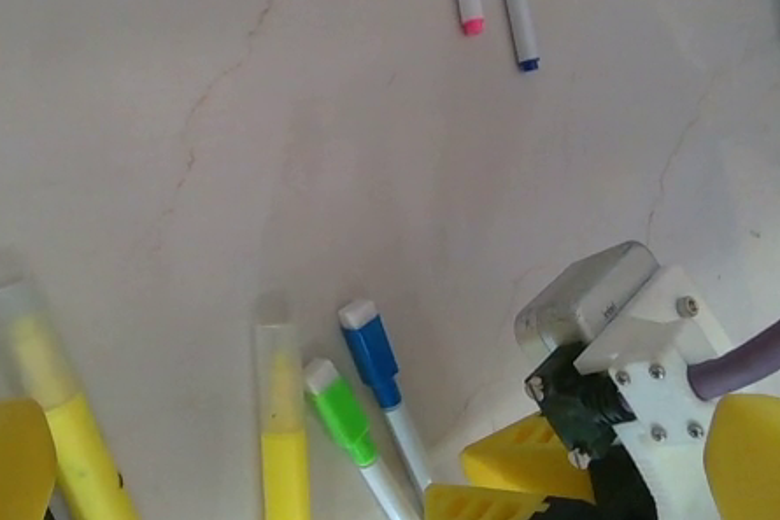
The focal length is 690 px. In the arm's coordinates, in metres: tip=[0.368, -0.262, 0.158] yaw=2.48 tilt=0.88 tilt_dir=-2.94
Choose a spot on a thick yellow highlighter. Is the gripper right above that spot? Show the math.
Thick yellow highlighter: pixel (279, 351)
Spot straight below the gripper: (86, 364)
Error right in the picture ≈ 0.061 m
Error up in the picture ≈ 0.002 m
Picture right, in the arm's axes = (cos(yaw), sin(yaw)) = (cos(2.48), sin(2.48)) = (-0.789, 0.614)
Picture up, in the arm's axes = (-sin(yaw), cos(yaw)) = (-0.614, -0.789)
Move = error right * picture right + error up * picture up = 0.061 * (-0.789, 0.614) + 0.002 * (-0.614, -0.789) = (-0.049, 0.036) m
Goal = tip + move = (0.368, -0.262) + (-0.049, 0.036) = (0.319, -0.226) m
Distance to move = sqrt((-0.049)^2 + 0.036^2) = 0.061 m
Lined up (within 0.02 m)? 0.061 >= 0.02, so no
